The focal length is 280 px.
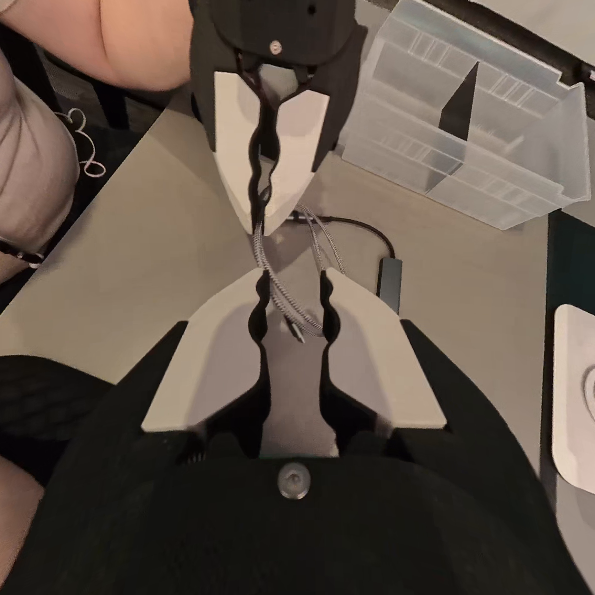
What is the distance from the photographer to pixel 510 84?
39.4cm

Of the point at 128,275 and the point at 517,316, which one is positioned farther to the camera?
the point at 517,316

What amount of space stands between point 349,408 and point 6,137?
45.7 centimetres

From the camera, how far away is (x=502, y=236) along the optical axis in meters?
0.406

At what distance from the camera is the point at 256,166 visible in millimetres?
170

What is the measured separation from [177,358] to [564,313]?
507 mm

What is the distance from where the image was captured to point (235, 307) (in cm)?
10.1

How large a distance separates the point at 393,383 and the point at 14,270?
0.485m

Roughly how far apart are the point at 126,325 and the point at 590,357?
57.4 centimetres

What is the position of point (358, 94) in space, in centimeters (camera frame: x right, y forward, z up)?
(6.5, 28.7, 21.7)

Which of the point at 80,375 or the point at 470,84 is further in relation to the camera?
the point at 470,84

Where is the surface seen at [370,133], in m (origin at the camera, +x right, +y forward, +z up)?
(0.088, 0.326, 0.197)

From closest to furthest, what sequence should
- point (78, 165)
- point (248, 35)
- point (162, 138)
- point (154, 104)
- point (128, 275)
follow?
point (248, 35) < point (128, 275) < point (162, 138) < point (78, 165) < point (154, 104)

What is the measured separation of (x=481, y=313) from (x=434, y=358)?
346 mm

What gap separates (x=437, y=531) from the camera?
4.5 cm

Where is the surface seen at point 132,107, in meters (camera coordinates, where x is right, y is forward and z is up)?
(-0.699, 1.149, 0.807)

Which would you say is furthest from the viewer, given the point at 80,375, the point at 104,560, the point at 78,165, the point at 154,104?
the point at 154,104

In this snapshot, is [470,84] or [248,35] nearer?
[248,35]

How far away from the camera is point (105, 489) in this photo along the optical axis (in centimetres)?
5.4

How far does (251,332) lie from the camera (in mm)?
94

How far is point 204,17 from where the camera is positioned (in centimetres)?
13.5

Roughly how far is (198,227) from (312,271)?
14.1 cm

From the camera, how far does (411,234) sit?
37.5cm
